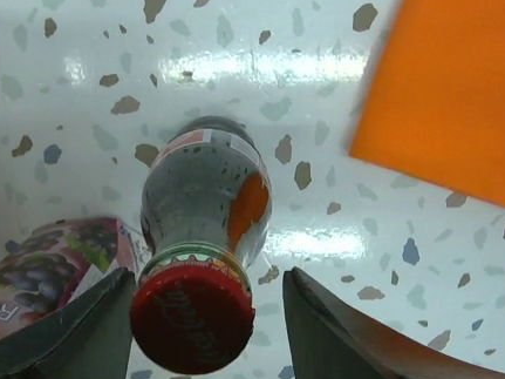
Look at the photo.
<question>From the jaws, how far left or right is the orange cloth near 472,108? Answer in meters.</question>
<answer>0.169 to the right</answer>
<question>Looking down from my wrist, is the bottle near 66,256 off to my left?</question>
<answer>yes</answer>
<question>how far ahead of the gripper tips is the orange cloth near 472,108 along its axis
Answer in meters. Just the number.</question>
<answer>0.163</answer>
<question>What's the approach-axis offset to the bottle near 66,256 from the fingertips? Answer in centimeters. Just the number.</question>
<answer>7.7</answer>
